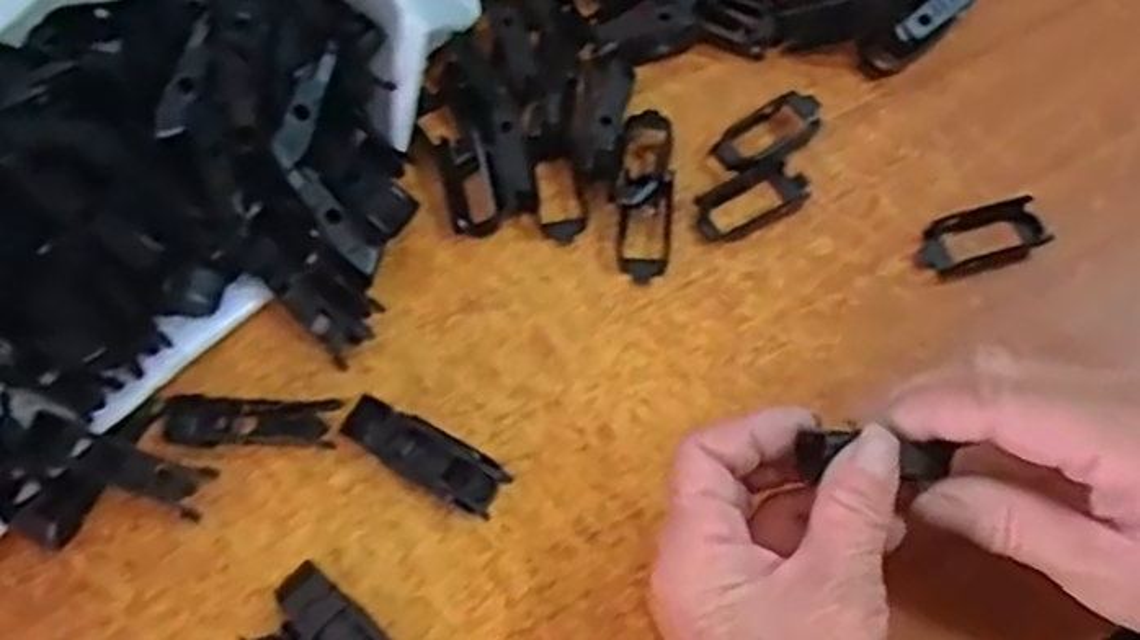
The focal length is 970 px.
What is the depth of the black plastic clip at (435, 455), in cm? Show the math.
Opposite edges: (349, 413), (495, 495)
Physical span ≈ 6.5 cm
Apparent span = √((495 − 349)² + (495 − 413)²) = 167 px
Distance = focal length × physical span ÷ apparent span = 970 × 6.5 ÷ 167 = 37.8 cm
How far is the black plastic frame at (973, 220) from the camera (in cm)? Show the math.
Opposite edges: (914, 261), (1044, 226)
Physical span ≈ 5.6 cm
Apparent span = √((1044 − 914)² + (261 − 226)²) = 135 px
Distance = focal length × physical span ÷ apparent span = 970 × 5.6 ÷ 135 = 40.2 cm
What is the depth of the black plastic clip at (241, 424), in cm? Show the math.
Opposite edges: (163, 407), (339, 408)
Physical span ≈ 7.0 cm
Apparent span = √((339 − 163)² + (408 − 407)²) = 176 px
Distance = focal length × physical span ÷ apparent span = 970 × 7.0 ÷ 176 = 38.6 cm
